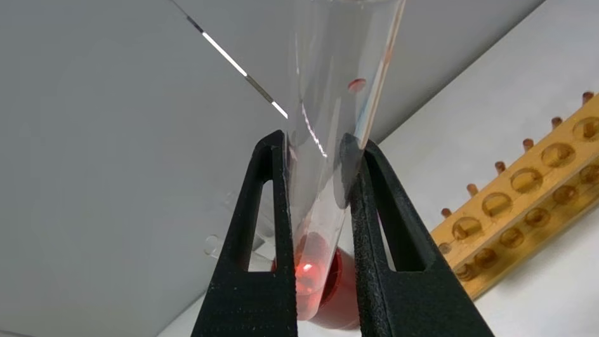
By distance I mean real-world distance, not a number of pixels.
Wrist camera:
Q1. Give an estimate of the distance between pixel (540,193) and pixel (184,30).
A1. about 31.9 cm

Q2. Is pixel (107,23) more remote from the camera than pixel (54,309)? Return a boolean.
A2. false

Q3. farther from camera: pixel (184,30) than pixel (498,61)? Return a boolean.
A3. false

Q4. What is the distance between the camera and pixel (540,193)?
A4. about 31.4 cm

